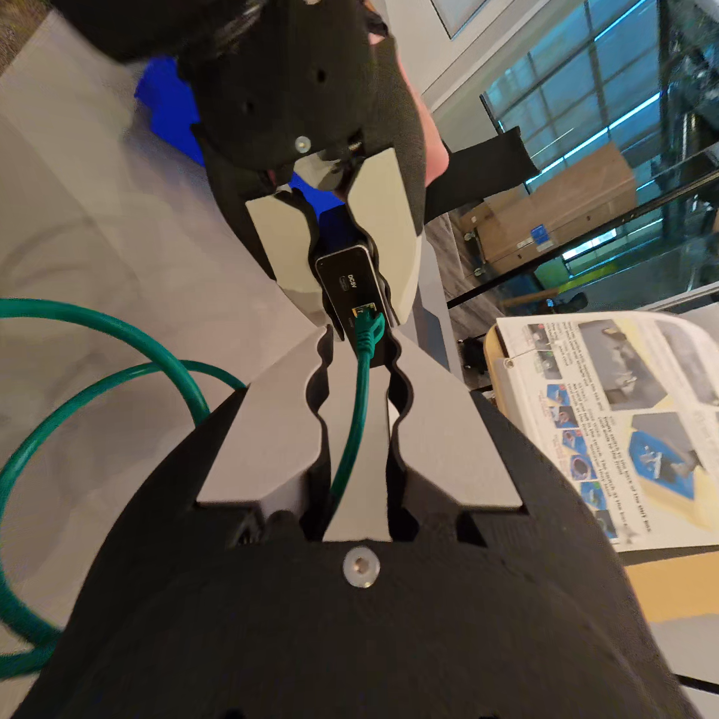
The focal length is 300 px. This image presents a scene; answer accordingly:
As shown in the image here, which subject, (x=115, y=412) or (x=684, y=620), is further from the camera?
(x=684, y=620)

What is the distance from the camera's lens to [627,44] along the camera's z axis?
3818 millimetres

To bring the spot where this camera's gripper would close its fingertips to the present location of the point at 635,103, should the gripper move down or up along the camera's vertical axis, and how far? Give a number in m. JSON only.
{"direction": "up", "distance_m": 3.668}

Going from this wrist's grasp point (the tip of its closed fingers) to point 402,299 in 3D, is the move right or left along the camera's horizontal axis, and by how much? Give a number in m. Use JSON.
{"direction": "right", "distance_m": 0.024}

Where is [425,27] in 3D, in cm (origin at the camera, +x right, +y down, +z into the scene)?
(82.2, -415.0, 377.1)

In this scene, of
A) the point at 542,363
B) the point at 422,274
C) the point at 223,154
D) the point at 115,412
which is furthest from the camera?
the point at 422,274

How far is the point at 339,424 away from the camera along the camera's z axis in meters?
0.377

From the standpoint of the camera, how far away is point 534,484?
0.067m

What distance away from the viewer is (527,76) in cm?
409.8

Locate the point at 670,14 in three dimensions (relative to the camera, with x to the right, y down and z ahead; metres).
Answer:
(3.508, -3.888, 3.403)

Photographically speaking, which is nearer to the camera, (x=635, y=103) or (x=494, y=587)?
(x=494, y=587)

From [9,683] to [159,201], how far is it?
13.95 inches

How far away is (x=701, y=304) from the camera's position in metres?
3.174

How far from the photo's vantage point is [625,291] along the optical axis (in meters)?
4.067

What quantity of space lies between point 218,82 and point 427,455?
0.498 feet

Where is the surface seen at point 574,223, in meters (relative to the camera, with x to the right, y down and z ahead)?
(2.355, -1.488, 3.308)

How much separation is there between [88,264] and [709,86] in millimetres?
6143

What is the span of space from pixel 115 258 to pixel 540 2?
218.71 inches

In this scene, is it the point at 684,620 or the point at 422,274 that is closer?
the point at 422,274

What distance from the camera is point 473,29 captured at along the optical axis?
3.809 m

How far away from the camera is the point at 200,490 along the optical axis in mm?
65

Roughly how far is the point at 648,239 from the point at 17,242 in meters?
6.284

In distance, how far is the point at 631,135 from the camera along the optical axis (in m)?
4.551

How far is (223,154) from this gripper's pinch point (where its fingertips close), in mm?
97

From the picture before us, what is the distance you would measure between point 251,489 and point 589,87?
648.8cm

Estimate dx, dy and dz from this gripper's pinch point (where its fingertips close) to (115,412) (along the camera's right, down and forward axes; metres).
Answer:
(-0.178, 0.054, 0.067)

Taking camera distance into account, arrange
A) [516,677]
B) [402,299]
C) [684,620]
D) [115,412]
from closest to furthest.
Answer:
1. [516,677]
2. [402,299]
3. [115,412]
4. [684,620]
